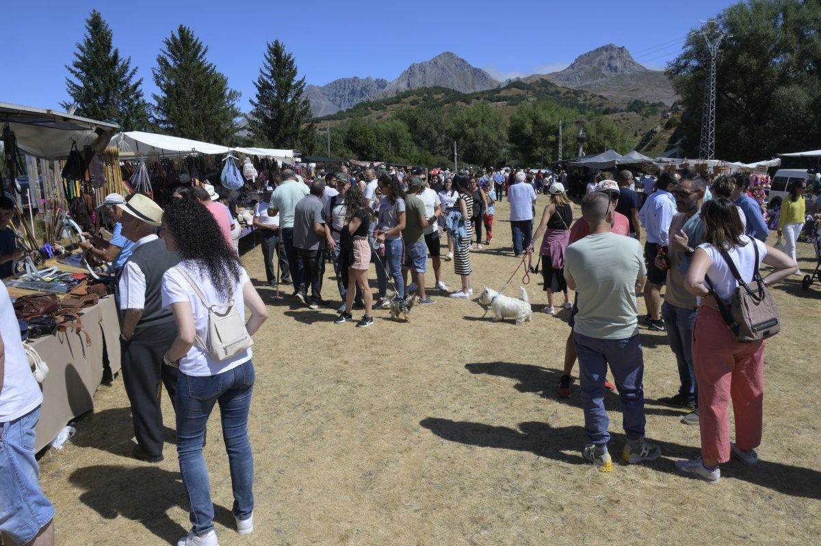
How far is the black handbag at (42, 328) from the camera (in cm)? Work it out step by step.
Opposite edges: (28, 327), (57, 327)
Actual span ≈ 21.8 cm
Apparent span = 57 - 28 = 29 px
Focal length ≈ 540 px
Depth = focal length · actual span / apparent span = 540 · 21.8 / 29 = 405.9 cm
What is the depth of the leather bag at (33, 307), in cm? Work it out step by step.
Opposite edges: (14, 310), (60, 301)
Actual span ≈ 36.4 cm
Apparent span = √((60 - 14)² + (310 - 301)²) = 47 px
Depth = focal length · actual span / apparent span = 540 · 36.4 / 47 = 418.2 cm
